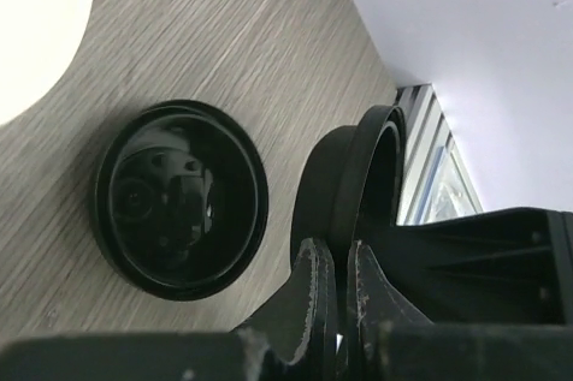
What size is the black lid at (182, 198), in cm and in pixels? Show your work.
Actual span ≈ 8.7 cm
Endpoints: (128, 281), (234, 122)
Span in the image = √((234 - 128)² + (281 - 122)²) = 191 px
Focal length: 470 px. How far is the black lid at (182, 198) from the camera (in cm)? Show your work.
Depth = focal length × actual span / span in the image = 470 × 8.7 / 191 = 21.4 cm
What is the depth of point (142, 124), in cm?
19.6
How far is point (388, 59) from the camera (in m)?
0.479
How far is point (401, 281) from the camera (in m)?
0.172
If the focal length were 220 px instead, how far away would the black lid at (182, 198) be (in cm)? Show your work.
Depth = focal length × actual span / span in the image = 220 × 8.7 / 191 = 10.0 cm
